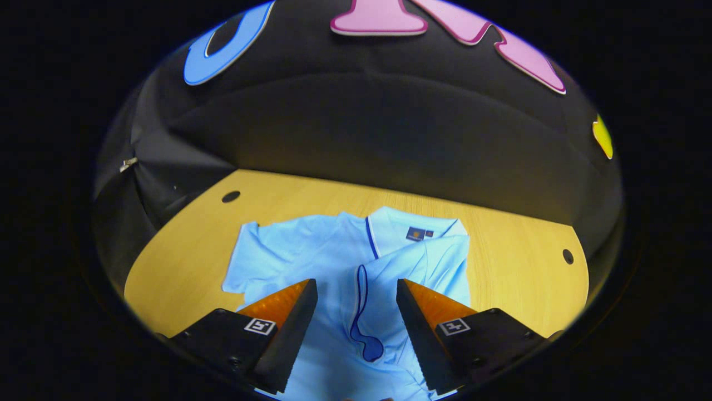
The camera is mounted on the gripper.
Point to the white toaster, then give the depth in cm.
I can't answer that: there isn't a white toaster in the photo.
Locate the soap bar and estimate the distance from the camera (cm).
I'd need a view that shows the soap bar, and this one doesn't.
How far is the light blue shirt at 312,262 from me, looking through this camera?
21.8 cm
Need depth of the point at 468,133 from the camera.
20.3 cm
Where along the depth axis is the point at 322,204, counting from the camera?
31.6 cm
